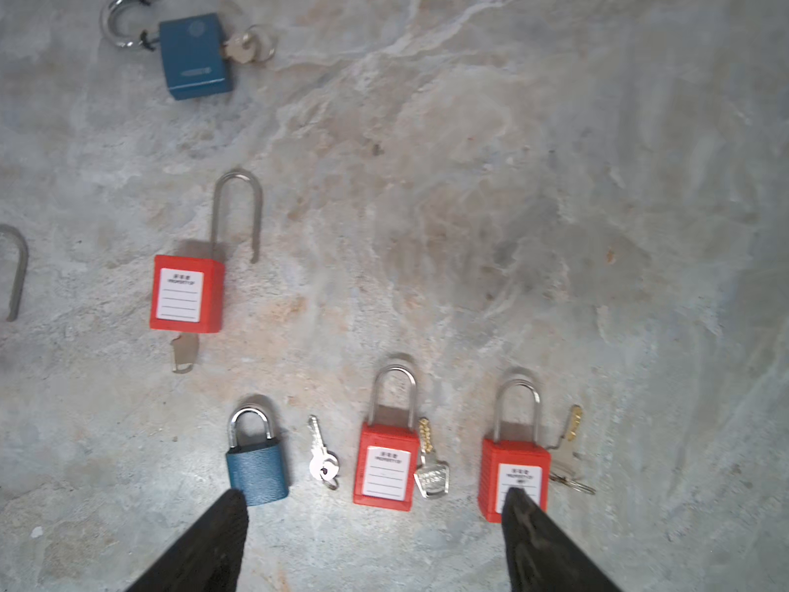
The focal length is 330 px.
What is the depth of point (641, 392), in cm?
23.4
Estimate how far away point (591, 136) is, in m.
0.231
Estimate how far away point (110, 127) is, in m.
0.233
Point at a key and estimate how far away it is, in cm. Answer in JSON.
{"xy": [433, 469], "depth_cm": 23.4}
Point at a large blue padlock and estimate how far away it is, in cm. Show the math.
Position in the image: (256, 461)
Edge pixels: (226, 459), (280, 449)
Apparent size = √((280 − 226)² + (459 − 449)²) = 55 px
Actual size ≈ 3.6 cm
Depth = focal length × actual size ÷ apparent size = 330 × 3.6 ÷ 55 = 21.6 cm
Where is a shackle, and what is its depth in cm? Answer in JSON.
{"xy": [3, 231], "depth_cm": 23.4}
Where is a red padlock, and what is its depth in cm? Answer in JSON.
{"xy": [516, 463], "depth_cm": 21.5}
